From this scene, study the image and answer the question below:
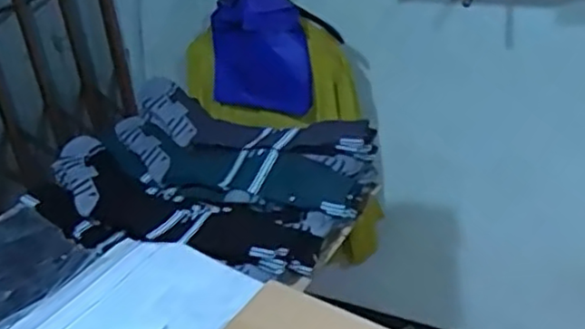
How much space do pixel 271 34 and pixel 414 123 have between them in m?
0.52

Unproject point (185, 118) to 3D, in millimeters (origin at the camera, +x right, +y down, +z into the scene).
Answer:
(-211, -94, 1298)

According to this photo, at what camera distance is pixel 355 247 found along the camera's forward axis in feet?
6.13

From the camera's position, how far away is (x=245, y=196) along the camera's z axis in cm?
114.6

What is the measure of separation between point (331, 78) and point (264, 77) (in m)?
0.17

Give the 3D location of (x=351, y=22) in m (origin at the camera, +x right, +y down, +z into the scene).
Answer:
(0.159, -0.385, 1.736)

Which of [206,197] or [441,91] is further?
[441,91]

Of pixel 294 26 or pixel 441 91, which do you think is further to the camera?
pixel 441 91

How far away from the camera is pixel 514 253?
1.83 meters

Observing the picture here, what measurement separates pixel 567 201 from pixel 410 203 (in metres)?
0.42

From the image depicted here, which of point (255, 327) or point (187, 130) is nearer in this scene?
point (255, 327)

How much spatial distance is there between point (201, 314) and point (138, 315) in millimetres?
80

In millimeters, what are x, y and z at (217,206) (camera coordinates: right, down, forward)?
(-129, 69, 1141)

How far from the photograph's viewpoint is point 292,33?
1513mm

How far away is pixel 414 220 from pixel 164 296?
1129mm

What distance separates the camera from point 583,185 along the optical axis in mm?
1736

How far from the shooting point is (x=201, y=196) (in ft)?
3.97

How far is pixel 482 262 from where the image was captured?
73.43 inches

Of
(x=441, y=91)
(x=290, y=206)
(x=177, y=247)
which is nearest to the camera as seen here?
(x=177, y=247)

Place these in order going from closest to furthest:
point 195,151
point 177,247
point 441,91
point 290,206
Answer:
point 177,247 < point 290,206 < point 195,151 < point 441,91

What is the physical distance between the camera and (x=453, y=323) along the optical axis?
1900 millimetres

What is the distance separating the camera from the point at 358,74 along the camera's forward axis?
1.79 m

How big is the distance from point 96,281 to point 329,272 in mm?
1059
